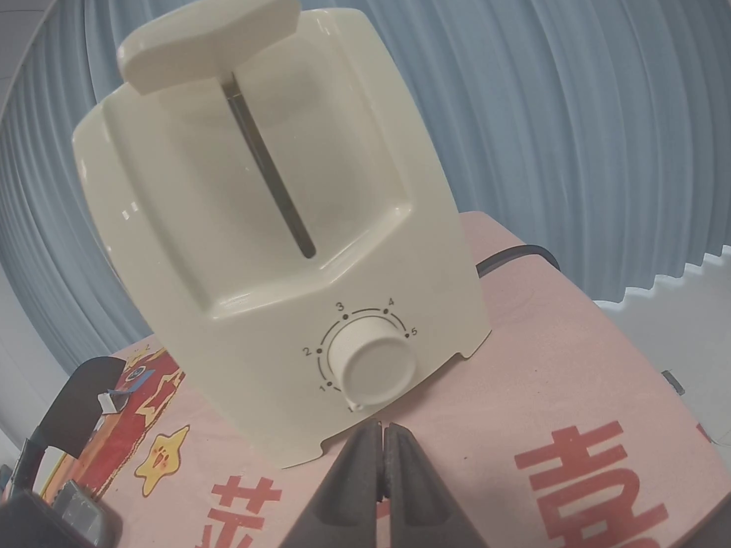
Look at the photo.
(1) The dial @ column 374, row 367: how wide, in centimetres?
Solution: Around 2.7 cm, I'd say.
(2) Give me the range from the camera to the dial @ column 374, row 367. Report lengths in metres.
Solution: The camera is 0.084 m from the dial @ column 374, row 367.
